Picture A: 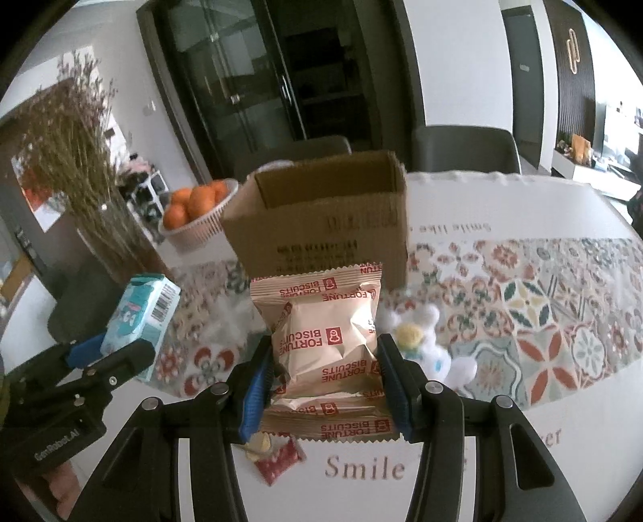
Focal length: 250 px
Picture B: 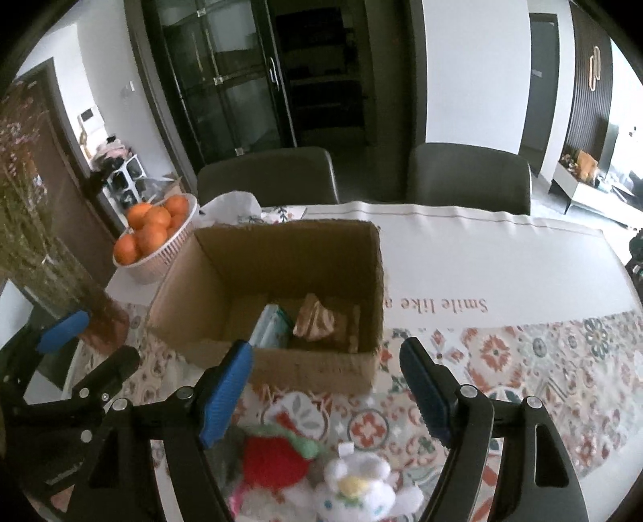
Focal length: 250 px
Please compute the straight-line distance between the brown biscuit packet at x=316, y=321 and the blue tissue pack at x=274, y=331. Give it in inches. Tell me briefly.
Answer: roughly 2.1 inches
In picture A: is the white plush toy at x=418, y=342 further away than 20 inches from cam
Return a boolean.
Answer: False
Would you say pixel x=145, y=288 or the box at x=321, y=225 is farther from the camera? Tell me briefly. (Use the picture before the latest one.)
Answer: The box at x=321, y=225, I'd say.
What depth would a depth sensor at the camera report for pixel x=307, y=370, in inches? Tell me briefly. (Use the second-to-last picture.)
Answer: About 3.6 inches from the camera.
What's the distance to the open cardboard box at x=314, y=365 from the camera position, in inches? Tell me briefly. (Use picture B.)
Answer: 7.2 inches.
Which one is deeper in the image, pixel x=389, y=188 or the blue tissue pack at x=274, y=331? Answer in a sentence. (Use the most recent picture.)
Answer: Pixel x=389, y=188 is further away.
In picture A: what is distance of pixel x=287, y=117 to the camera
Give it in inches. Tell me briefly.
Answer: Roughly 50.7 inches from the viewpoint.
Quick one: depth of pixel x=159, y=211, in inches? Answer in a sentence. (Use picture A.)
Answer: It's 59.9 inches away.
